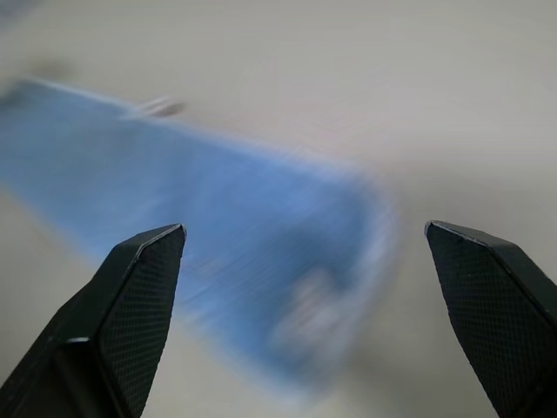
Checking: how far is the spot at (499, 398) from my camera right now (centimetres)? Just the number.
6.8
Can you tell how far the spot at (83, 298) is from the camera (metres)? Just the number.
0.061
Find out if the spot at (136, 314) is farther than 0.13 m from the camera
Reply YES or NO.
NO
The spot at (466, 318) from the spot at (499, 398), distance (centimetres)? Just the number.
1.7
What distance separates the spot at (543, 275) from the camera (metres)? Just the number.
0.065
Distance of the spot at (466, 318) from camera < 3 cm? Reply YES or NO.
NO
